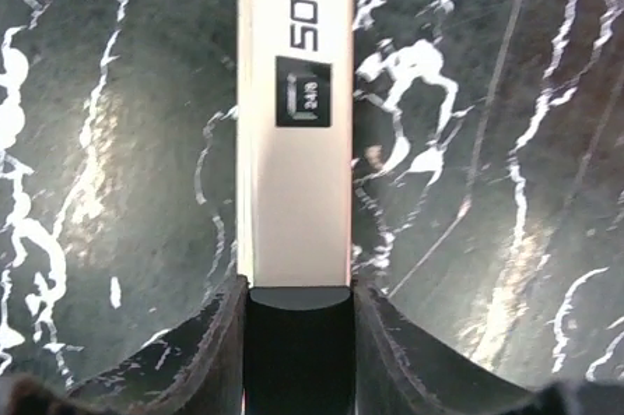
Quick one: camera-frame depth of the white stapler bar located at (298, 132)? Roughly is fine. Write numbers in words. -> Thirteen centimetres
